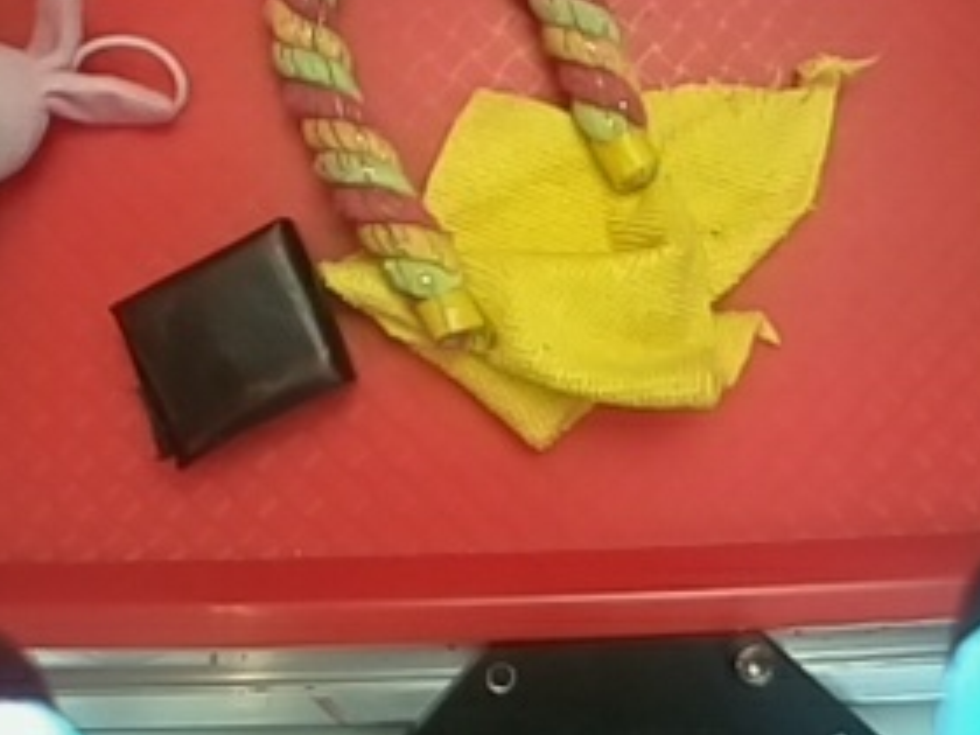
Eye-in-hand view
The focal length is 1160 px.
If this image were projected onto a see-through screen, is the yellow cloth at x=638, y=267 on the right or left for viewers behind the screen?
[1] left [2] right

1

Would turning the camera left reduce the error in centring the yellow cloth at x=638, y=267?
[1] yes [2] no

2

